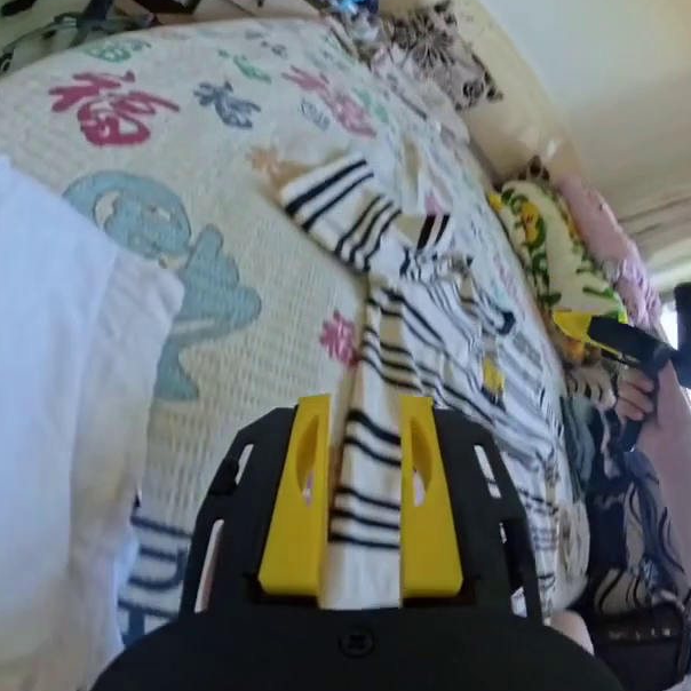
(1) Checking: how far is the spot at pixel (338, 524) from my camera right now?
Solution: Around 0.20m.
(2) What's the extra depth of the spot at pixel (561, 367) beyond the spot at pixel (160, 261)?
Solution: The spot at pixel (561, 367) is farther by 1.00m.
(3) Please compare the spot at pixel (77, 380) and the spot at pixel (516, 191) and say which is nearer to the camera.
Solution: The spot at pixel (77, 380), by the look of it.
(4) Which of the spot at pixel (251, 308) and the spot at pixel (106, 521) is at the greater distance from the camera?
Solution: The spot at pixel (251, 308), I'd say.
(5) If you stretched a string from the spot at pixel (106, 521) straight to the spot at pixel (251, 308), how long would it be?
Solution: The distance is about 0.16m.
